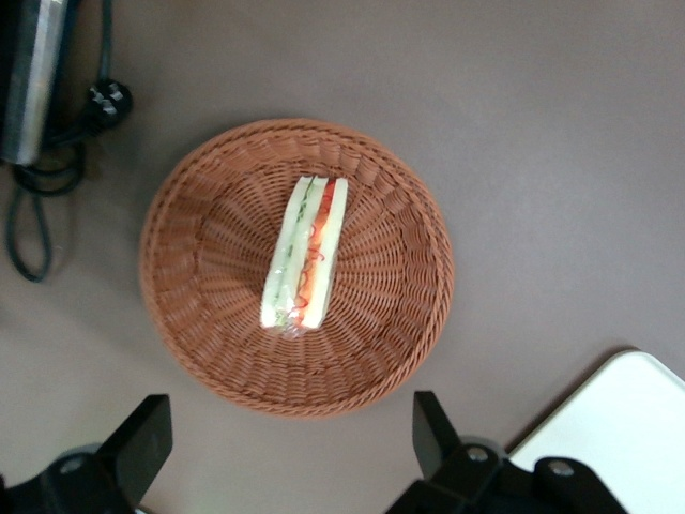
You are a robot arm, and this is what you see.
(1) Under 80 centimeters from the camera, the sandwich at (305, 251)? Yes or no?
Solution: Yes.
(2) In the actual world, the sandwich at (305, 251) is how far from the round reddish-brown basket at (203, 353) (cm)? Just the number.
Solution: 17
(3) How far back from the lens is the spot at (149, 155) (cm)? Just the number.
Solution: 41
(4) Measure the spot at (668, 127) to the spot at (289, 186), straight line. [cm] Just the number.
Solution: 37
(5) Compute the depth of the spot at (633, 297) in camera coordinates. [cm] Just the number.
Solution: 45
